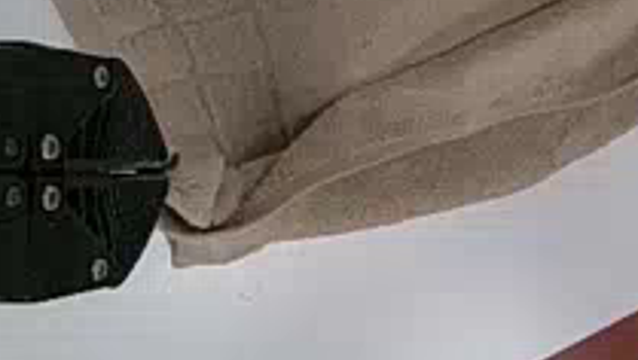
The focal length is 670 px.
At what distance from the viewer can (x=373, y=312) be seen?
0.45m

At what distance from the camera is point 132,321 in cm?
39.8

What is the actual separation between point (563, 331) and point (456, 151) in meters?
0.28

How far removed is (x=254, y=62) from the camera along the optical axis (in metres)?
0.29

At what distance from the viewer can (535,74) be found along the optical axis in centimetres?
30.8

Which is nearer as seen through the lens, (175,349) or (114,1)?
(114,1)

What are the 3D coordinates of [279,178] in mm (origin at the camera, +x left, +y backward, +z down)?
(18, -315, -1)

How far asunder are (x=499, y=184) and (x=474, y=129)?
3.5 centimetres

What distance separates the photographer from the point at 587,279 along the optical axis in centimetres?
48.1

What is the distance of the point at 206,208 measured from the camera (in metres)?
0.34

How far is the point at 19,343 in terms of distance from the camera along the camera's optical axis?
0.39 m

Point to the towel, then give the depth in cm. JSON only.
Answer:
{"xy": [419, 65], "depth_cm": 30.1}

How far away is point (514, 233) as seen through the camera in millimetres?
421

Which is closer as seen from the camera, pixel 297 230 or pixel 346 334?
pixel 297 230

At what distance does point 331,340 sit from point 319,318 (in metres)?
0.03

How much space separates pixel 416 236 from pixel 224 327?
5.24 inches

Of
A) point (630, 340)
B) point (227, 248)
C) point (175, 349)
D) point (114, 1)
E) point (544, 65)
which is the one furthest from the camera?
point (630, 340)

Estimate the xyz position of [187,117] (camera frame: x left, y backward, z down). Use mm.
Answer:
(58, -303, -28)
